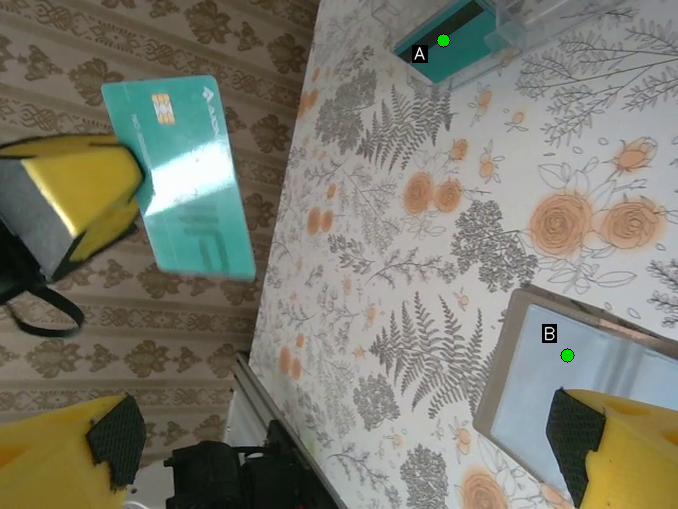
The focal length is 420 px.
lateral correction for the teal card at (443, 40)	8.2cm to the right
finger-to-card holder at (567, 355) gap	19.4cm
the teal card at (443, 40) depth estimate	32.7cm
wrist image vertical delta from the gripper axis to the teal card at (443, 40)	8.7cm up
